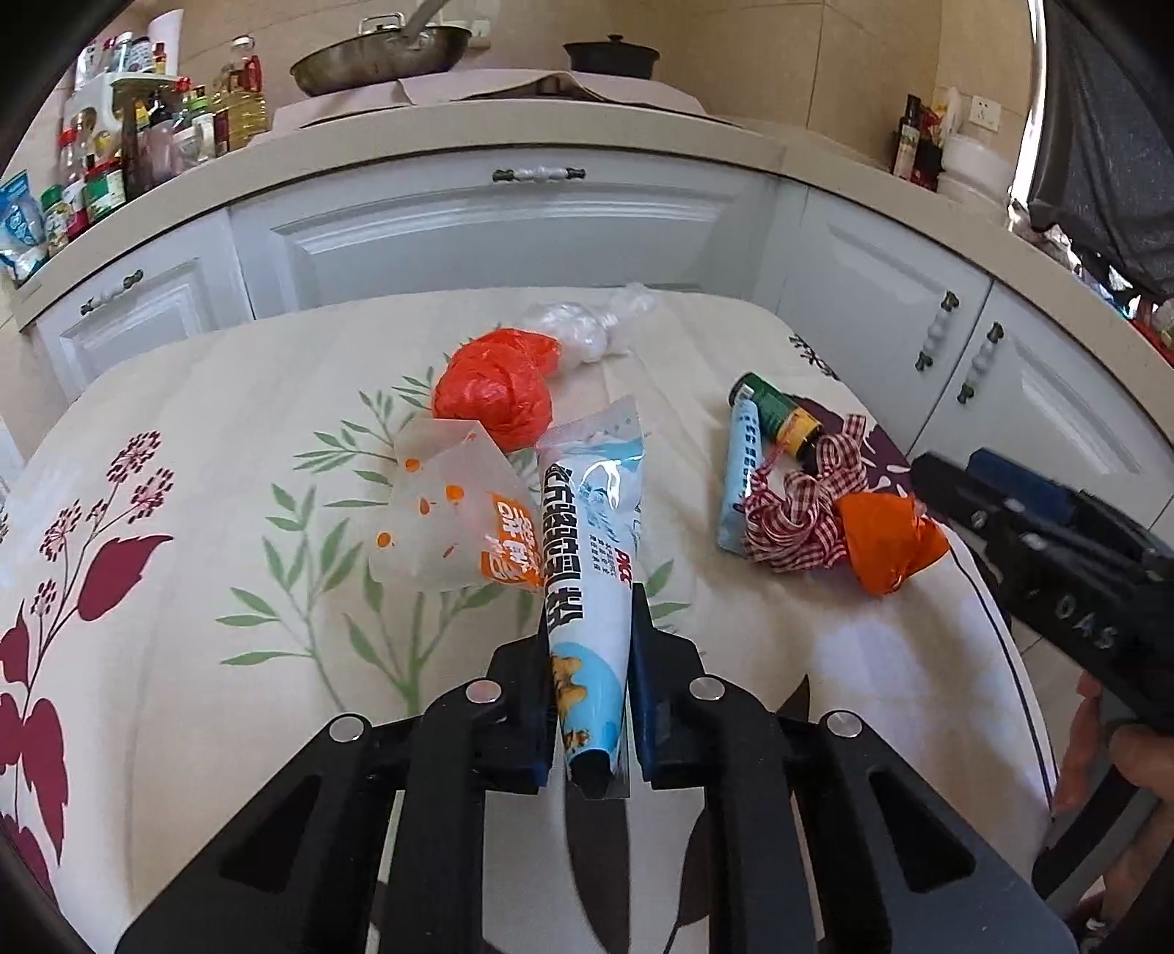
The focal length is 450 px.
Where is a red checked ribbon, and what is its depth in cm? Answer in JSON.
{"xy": [792, 531], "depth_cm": 15.1}
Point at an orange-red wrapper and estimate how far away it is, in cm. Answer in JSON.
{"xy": [495, 379], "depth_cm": 16.1}
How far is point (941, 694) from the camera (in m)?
0.127
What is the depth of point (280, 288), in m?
0.418
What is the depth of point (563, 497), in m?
0.113
